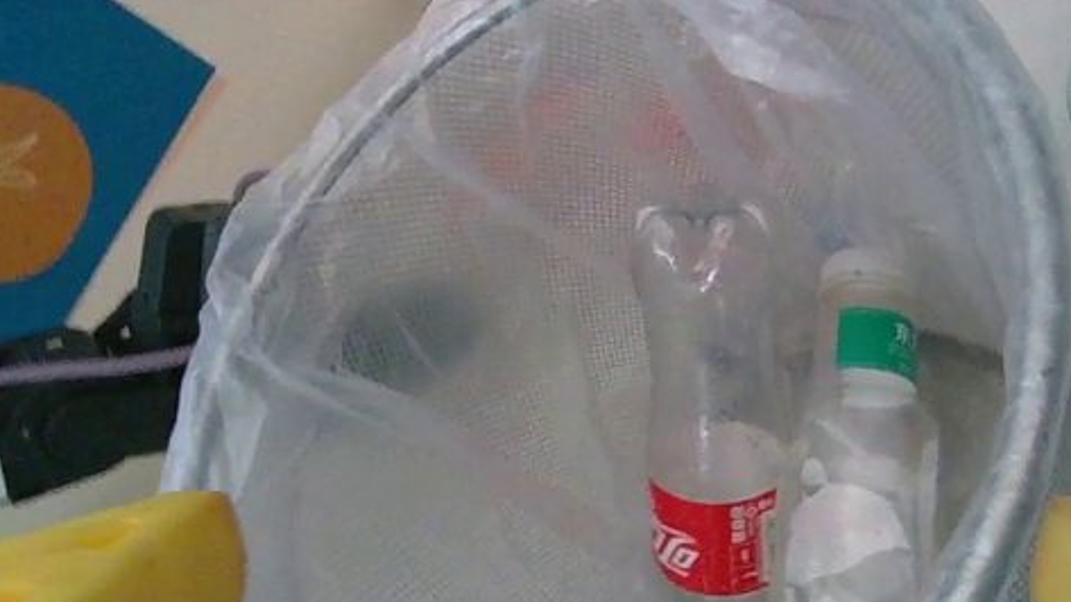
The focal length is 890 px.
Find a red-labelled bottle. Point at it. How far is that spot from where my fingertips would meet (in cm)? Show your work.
Where the fingertips would meet: pixel (640, 537), depth ≈ 9.4 cm
Red-labelled bottle: pixel (714, 446), depth ≈ 36.3 cm
Ahead = object depth − fingertip depth = 36.3 − 9.4 = 26.9 cm
Right of the fingertips ≈ 3.4 cm
Down from the fingertips ≈ 5.9 cm
Distance = √(ahead² + right² + down²) = √(26.9² + 3.4² + 5.9²) = 27.7 cm
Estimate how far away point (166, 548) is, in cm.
8.0
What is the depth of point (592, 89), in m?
0.333
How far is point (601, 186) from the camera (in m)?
0.361
